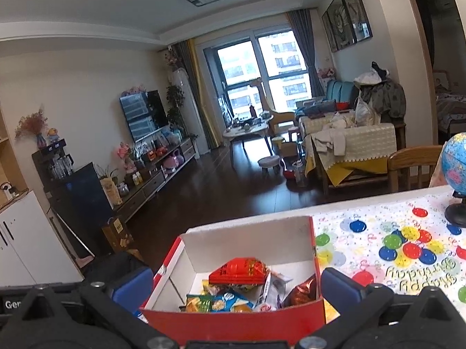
Q: Length of the straight line joining the red packet @ column 238, row 271 and the box @ column 236, row 323?
A. 12.9cm B. 24.4cm C. 46.1cm
A: A
Q: How long is it, the red packet?
A. 9.8cm B. 20.2cm
A: A
Q: Which is further into the scene, the red packet or the box?
A. the red packet B. the box
A: A
Q: i need the depth for the wooden chair
A. 80.2cm B. 132.5cm
A: A
